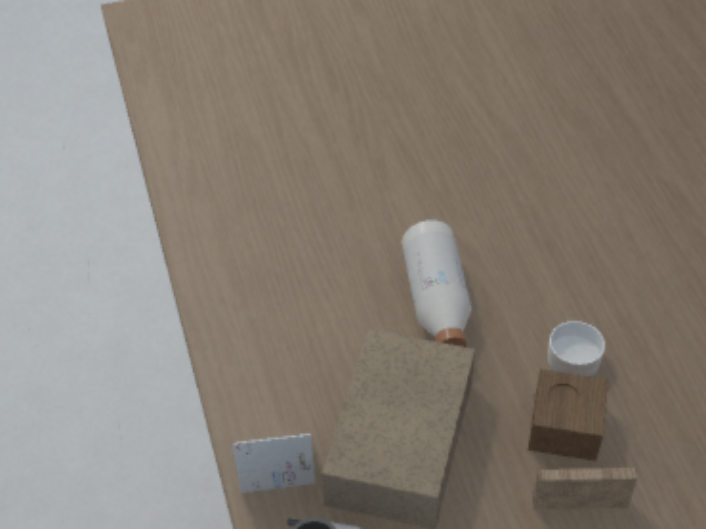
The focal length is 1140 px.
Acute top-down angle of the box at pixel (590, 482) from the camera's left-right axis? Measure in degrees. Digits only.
0
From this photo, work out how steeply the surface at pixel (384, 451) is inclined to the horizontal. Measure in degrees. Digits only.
0
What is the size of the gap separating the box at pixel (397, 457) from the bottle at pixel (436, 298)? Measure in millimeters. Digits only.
14
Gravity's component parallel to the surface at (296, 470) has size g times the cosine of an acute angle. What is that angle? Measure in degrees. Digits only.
0
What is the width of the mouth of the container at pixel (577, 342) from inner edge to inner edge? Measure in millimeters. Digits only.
52
